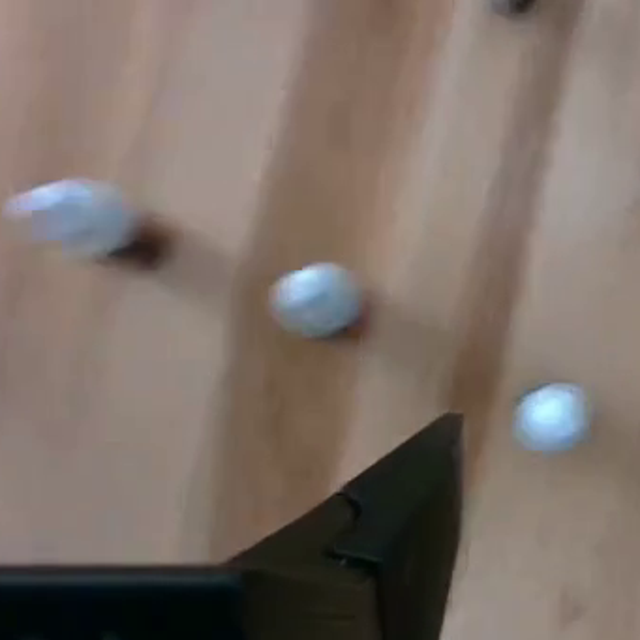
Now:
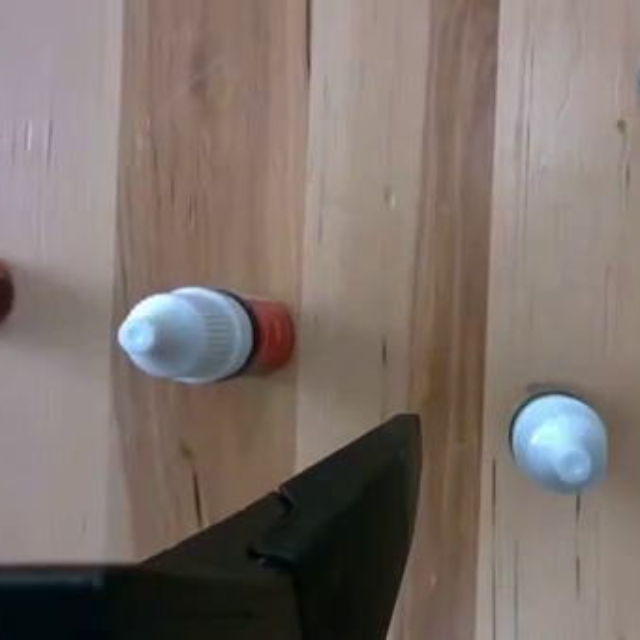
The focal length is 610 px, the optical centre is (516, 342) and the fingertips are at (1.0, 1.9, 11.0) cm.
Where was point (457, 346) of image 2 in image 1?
[487, 346]
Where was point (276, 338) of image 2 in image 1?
[361, 317]
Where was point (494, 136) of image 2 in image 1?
[539, 198]
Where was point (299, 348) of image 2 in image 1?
[373, 325]
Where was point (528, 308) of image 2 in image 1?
[544, 326]
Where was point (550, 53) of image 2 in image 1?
[588, 153]
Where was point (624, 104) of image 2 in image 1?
[634, 197]
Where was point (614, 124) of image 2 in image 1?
[626, 210]
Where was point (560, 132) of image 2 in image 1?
[587, 207]
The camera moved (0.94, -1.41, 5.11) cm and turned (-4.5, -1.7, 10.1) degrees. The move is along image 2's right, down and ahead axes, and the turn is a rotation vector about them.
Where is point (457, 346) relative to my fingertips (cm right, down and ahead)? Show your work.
In image 1: (487, 346)
Lens distortion: small
Corrected for the turn = (487, 346) rotated by (4.5, 1.7, -10.1) degrees = (502, 302)
Shift in x = 502 − 457 = 45 px
Pixels from centre = 502 − 516 = -14 px
Depth = (focal length × move right − pixels from centre × move ahead) ÷ shift = (610 × 0.94 − (-14) × 5.11) ÷ 45 = (573.4 − (-71.54)) ÷ 45 = 644.94 ÷ 45 = 14.3 cm
Right of the camera = (x − centre x) × depth ÷ focal length = (457 − 516) × 14.3 ÷ 610 = -1.4 cm
Down from the camera = (y − centre y) × depth ÷ focal length = (346 − 342) × 14.3 ÷ 610 = 0.1 cm
From the fingertips = (right, down, depth) − fingertips = (-1.4, 0.1, 14.3) − (1.0, 1.9, 11.0) = (-2.4, -1.8, 3.3) cm
Is that point where the fingertips would close? no
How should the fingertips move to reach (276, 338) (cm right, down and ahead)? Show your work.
In image 1: (361, 317)
Lens distortion: small
Corrected for the turn = (361, 317) rotated by (4.5, 1.7, -10.1) degrees = (373, 295)
Shift in x = 373 − 276 = 97 px
Pixels from centre = 373 − 516 = -143 px
Depth = (focal length × move right − pixels from centre × move ahead) ÷ shift = (610 × 0.94 − (-143) × 5.11) ÷ 97 = (573.4 − (-730.73)) ÷ 97 = 1304.13 ÷ 97 = 13.4 cm
Right of the camera = (x − centre x) × depth ÷ focal length = (276 − 516) × 13.4 ÷ 610 = -5.3 cm
Down from the camera = (y − centre y) × depth ÷ focal length = (338 − 342) × 13.4 ÷ 610 = -0.1 cm
From the fingertips = (right, down, depth) − fingertips = (-5.3, -0.1, 13.4) − (1.0, 1.9, 11.0) = (-6.3, -2.0, 2.4) cm
Is that point where the fingertips would close? no
